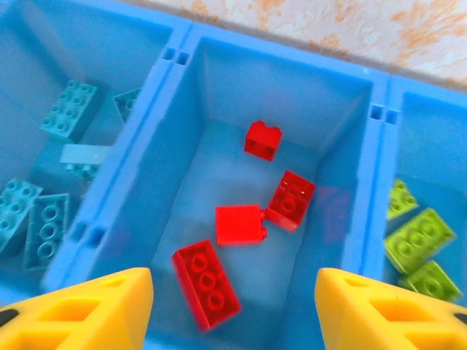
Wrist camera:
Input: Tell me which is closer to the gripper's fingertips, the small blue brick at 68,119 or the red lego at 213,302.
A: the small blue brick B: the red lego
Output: B: the red lego
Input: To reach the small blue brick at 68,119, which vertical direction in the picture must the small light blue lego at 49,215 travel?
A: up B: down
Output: A: up
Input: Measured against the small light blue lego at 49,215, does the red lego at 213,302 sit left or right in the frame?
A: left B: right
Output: B: right
